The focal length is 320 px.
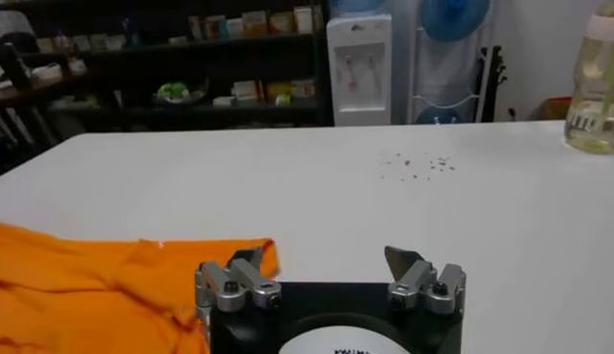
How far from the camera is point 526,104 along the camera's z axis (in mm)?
1734

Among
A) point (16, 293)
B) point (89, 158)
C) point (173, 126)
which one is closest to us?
point (16, 293)

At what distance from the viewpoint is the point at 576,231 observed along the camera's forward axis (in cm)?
35.7

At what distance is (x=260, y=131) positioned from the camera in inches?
28.38

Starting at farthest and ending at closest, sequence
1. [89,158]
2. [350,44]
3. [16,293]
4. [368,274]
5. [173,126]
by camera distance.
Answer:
1. [173,126]
2. [350,44]
3. [89,158]
4. [16,293]
5. [368,274]

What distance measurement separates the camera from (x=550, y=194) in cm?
41.4

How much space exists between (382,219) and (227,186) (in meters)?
0.264

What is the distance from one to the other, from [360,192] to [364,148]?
0.141m

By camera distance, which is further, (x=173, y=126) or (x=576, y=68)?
(x=173, y=126)

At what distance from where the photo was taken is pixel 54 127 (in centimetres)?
260.8

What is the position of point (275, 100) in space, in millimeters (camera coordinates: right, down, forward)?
(-189, -451, 1899)

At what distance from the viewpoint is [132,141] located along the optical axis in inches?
30.53

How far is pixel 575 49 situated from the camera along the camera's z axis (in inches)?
61.12

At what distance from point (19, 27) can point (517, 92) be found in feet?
10.870

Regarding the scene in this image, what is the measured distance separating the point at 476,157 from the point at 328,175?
242 millimetres

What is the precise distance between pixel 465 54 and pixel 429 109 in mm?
353

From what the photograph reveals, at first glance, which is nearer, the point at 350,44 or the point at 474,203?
the point at 474,203

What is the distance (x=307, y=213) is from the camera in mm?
449

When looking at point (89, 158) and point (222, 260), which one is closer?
point (222, 260)

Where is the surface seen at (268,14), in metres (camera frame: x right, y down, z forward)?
(-0.211, -0.887, 1.752)

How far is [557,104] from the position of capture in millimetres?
1651

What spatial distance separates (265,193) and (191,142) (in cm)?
30.7

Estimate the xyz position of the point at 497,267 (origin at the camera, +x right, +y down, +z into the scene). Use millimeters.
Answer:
(201, 96, 331)
